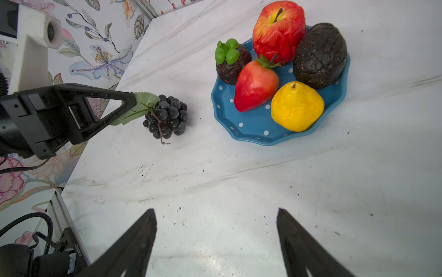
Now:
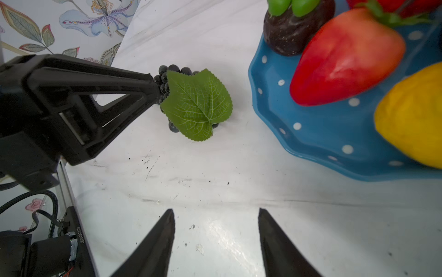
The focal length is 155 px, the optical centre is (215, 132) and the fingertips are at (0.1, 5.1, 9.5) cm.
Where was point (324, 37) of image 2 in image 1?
[242, 74]
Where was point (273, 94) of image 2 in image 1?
[227, 108]
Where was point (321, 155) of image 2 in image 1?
[252, 138]
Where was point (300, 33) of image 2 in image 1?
[233, 72]
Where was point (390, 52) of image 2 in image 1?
[268, 79]
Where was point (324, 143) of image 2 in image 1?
[255, 131]
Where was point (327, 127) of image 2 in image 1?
[256, 122]
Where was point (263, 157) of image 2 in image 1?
[224, 148]
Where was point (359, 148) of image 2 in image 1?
[271, 131]
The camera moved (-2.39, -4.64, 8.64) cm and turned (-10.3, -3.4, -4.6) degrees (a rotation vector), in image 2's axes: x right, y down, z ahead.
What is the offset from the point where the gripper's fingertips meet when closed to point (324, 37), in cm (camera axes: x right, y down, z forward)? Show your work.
Match in image 1: (242, 74)
Lens distortion: small
Without the rotation = (242, 74) rotated by (10.3, 3.4, 4.6) degrees = (261, 42)
Shift in x = 261 - 324 = -63 px
Pixels from centre = 261 - 215 = 46 px
Depth = (focal length * move right - pixels from centre * move ahead) / shift = (155 * (-2.39) - 46 * 8.64) / (-63) = (-370.45 - 397.44) / (-63) = -767.89 / (-63) = 12.2 cm
Right of the camera ≈ 8.6 cm
Down from the camera ≈ -7.0 cm
Offset = (right, down, depth) - fingertips = (8.6, -7.0, 12.2) - (0.1, 5.1, 9.5) = (8.5, -12.1, 2.7) cm
Would closing now pinch that exact spot? no
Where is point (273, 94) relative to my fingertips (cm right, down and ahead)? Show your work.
Match in image 1: (227, 108)
Lens distortion: small
Without the rotation = (227, 108) rotated by (10.3, 3.4, 4.6) degrees = (240, 80)
Shift in x = 240 - 273 = -33 px
Pixels from centre = 240 - 215 = 25 px
Depth = (focal length * move right - pixels from centre * move ahead) / shift = (155 * (-2.39) - 25 * 8.64) / (-33) = (-370.45 - 216) / (-33) = -586.45 / (-33) = 17.8 cm
Right of the camera ≈ 6.7 cm
Down from the camera ≈ -4.0 cm
Offset = (right, down, depth) - fingertips = (6.7, -4.0, 17.8) - (0.1, 5.1, 9.5) = (6.6, -9.1, 8.3) cm
Would closing now pinch that exact spot? no
